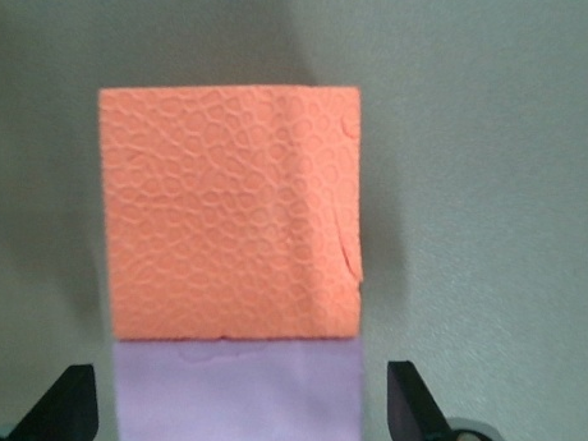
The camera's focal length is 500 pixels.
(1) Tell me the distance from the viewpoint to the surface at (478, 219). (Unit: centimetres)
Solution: 17.6
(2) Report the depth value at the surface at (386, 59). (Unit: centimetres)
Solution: 16.8
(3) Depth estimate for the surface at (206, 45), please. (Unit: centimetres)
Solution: 16.7
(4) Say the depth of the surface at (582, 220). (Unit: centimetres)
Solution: 17.5
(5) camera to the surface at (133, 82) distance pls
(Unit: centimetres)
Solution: 16.8
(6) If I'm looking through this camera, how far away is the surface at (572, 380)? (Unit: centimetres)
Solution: 18.5
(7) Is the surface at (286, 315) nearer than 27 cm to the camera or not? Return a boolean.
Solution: true
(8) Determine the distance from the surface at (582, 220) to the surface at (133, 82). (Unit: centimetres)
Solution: 16.4
